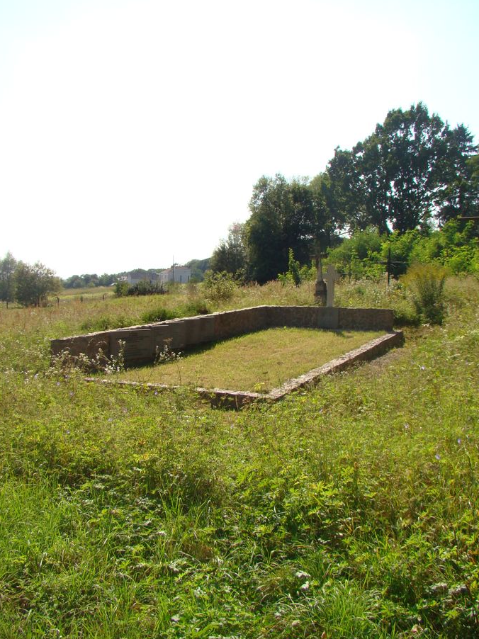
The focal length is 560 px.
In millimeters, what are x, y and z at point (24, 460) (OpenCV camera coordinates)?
(-1415, 930, 3724)

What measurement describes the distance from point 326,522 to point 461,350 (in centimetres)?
546

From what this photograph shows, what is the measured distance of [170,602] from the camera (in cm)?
233

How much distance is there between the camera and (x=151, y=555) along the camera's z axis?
272 centimetres

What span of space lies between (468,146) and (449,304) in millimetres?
34094

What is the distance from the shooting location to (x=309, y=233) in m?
36.7

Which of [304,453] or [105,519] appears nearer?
[105,519]

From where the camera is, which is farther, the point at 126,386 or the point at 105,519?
the point at 126,386

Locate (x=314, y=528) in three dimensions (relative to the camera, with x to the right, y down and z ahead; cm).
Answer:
(38, 106, 285)

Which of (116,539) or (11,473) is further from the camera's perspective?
(11,473)

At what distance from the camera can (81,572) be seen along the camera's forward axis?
2.52m

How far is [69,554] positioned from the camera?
2.66m

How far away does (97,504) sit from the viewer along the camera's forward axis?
10.5 ft

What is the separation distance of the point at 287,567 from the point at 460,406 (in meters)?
2.33

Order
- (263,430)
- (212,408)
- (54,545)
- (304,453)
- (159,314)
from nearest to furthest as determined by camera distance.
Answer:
(54,545), (304,453), (263,430), (212,408), (159,314)

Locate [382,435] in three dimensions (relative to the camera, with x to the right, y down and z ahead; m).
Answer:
(0.96, 0.78, 3.79)

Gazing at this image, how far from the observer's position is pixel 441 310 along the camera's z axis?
13047mm

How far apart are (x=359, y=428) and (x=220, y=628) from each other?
2.19 meters

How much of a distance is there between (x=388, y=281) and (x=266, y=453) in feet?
48.2

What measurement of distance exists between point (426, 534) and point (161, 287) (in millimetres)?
26600

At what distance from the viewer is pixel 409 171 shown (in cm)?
4216

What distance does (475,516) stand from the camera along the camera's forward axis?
258 centimetres

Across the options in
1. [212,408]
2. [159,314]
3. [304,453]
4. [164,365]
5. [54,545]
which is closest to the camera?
[54,545]
